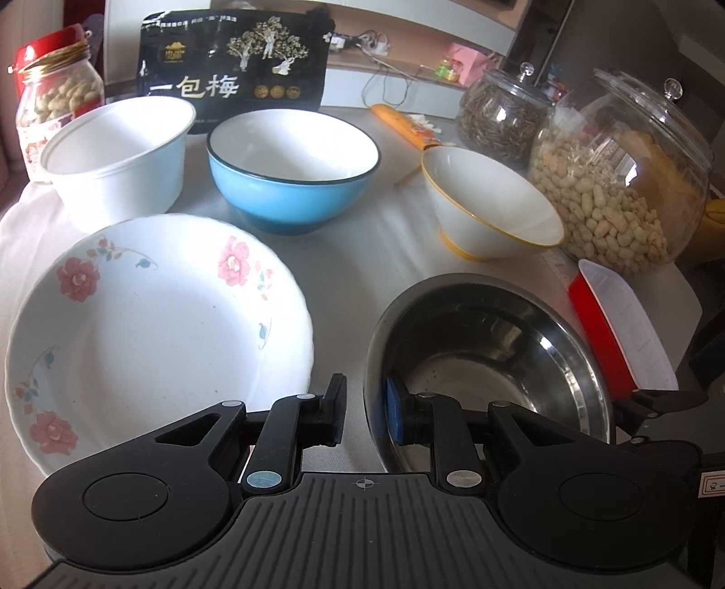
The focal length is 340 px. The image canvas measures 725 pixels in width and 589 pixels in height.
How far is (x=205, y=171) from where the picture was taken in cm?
31.3

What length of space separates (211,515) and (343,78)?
5.995ft

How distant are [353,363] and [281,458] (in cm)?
15.4

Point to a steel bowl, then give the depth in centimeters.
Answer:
(489, 358), 21.8 centimeters

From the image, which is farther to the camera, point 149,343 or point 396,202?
point 396,202

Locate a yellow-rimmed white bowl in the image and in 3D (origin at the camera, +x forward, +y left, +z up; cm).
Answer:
[489, 204], at (34.9, -14.0, 10.4)

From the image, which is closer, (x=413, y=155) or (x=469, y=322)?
(x=469, y=322)

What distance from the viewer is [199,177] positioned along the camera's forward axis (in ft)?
1.000

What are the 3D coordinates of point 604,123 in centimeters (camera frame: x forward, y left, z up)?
(30.1, -30.3, 22.0)

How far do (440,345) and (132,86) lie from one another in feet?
4.856

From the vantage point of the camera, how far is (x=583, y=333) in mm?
298

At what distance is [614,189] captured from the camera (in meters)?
0.303

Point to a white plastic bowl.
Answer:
(123, 155)

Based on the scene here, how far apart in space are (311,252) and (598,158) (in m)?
0.357

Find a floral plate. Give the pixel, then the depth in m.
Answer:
[149, 335], 0.185 m

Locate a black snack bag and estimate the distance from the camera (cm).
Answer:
(235, 68), 31.8 cm

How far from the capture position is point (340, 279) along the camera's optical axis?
264 mm

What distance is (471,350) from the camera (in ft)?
0.712

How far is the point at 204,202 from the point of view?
11.11 inches

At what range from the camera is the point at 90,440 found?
0.126m

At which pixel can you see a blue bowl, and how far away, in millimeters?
(289, 166), 313 millimeters

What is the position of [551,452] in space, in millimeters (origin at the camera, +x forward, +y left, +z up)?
(63, -43, -35)

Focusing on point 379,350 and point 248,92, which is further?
point 248,92
